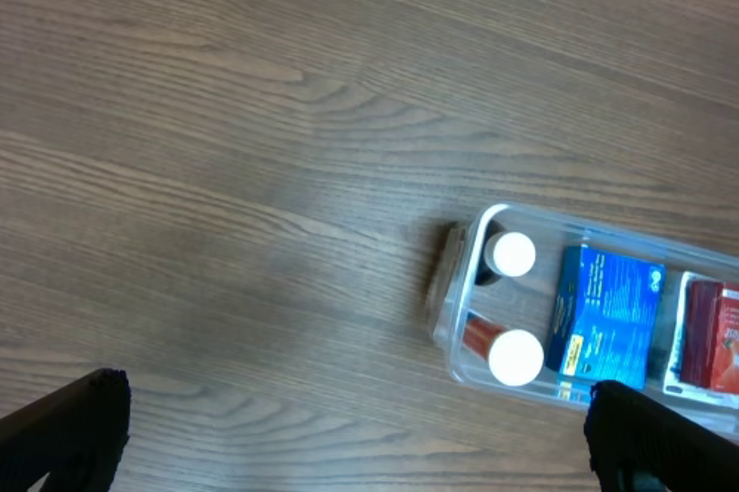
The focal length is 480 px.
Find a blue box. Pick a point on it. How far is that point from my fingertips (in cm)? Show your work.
Where the fingertips would meet: at (352, 397), depth ~ 9.5 cm
Blue box: at (609, 282), depth ~ 41.1 cm
Forward = object depth - fingertip depth = 41.1 - 9.5 = 31.6 cm
Right of the fingertips ~ 21.8 cm
Down from the fingertips ~ 1.4 cm
Straight-line distance = sqrt(forward**2 + right**2 + down**2) = sqrt(31.6**2 + 21.8**2 + 1.4**2) = 38.4 cm
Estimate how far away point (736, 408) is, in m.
0.409
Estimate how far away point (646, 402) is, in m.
0.081
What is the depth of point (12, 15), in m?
0.390
